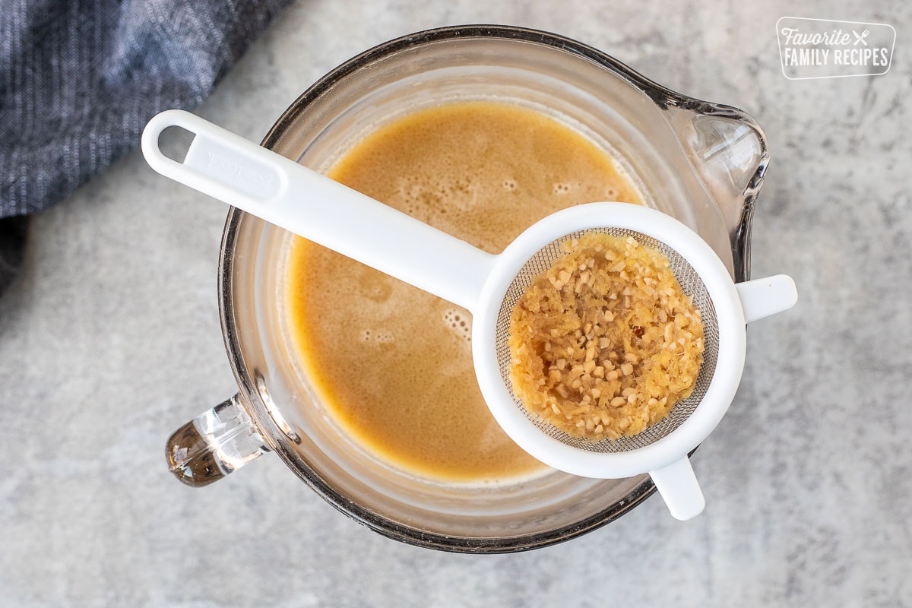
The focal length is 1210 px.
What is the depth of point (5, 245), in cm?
50.9
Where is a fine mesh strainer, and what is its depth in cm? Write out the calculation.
Pixel: (498, 288)
Endpoints: (147, 128), (730, 397)
Apparent size = sqrt((730 - 147)^2 + (397 - 128)^2) = 642 px
True size: about 21.8 cm
Distance from the camera = focal length * true size / apparent size = 1210 * 21.8 / 642 = 41.1 cm
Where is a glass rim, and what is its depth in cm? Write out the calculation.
Pixel: (232, 330)
Endpoints: (386, 535), (455, 28)
Apparent size = sqrt((455 - 386)^2 + (535 - 28)^2) = 512 px
True size: about 18.9 cm
Distance from the camera = focal length * true size / apparent size = 1210 * 18.9 / 512 = 44.7 cm
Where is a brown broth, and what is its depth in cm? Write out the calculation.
Pixel: (413, 328)
Endpoints: (369, 448), (501, 104)
Apparent size = sqrt((501 - 369)^2 + (448 - 104)^2) = 368 px
True size: about 14.3 cm
Distance from the camera = focal length * true size / apparent size = 1210 * 14.3 / 368 = 47.0 cm
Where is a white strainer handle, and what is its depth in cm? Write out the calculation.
Pixel: (320, 208)
Endpoints: (145, 128), (482, 284)
Apparent size = sqrt((482 - 145)^2 + (284 - 128)^2) = 371 px
True size: about 12.5 cm
Distance from the camera = focal length * true size / apparent size = 1210 * 12.5 / 371 = 40.8 cm
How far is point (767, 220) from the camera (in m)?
0.511
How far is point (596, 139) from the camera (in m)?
0.481
